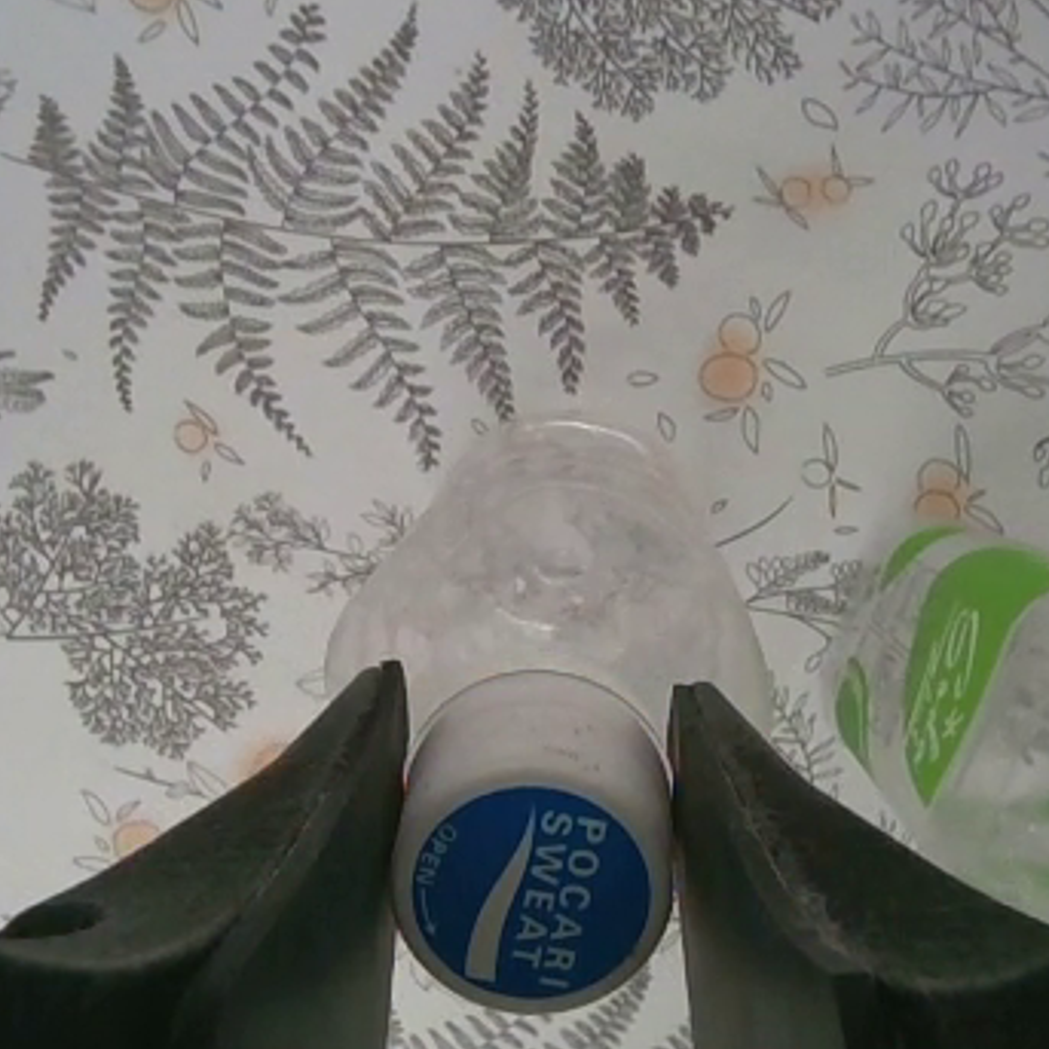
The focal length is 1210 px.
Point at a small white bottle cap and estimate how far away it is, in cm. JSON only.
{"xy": [533, 848], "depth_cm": 12.4}
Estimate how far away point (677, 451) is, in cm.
27.9
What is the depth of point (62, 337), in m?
0.279
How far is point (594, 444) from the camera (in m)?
0.278
